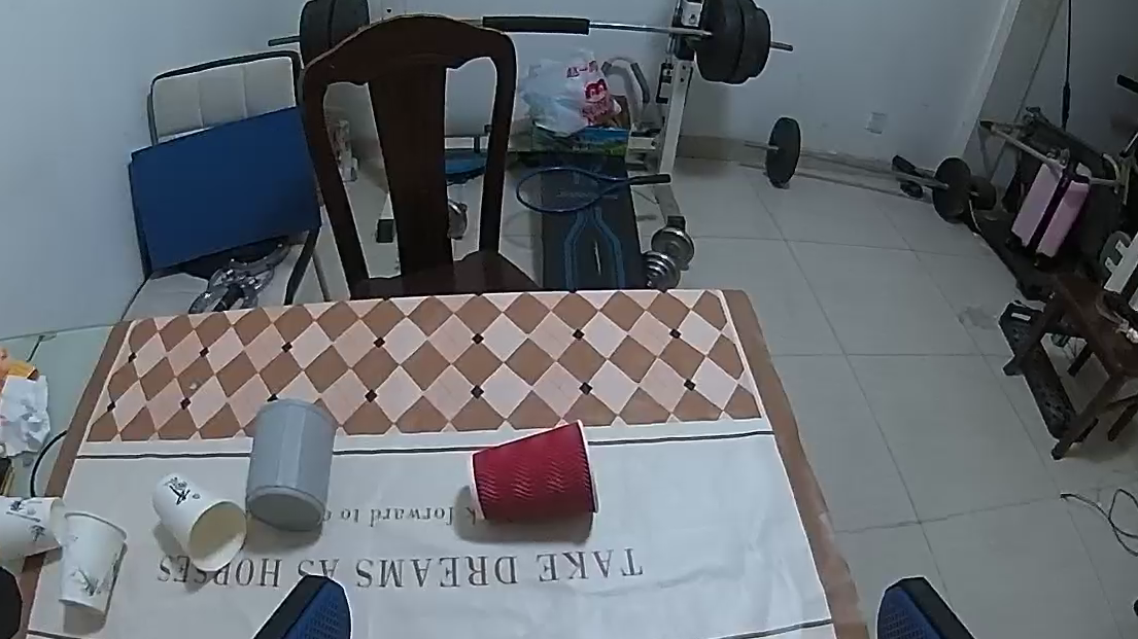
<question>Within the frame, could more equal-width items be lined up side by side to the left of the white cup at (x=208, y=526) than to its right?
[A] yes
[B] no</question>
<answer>B</answer>
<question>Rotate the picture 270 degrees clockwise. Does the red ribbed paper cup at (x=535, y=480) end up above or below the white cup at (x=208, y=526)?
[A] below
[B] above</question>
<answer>B</answer>
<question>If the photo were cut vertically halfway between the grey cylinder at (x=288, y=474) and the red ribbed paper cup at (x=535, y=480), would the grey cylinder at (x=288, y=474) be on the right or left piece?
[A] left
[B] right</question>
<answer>A</answer>
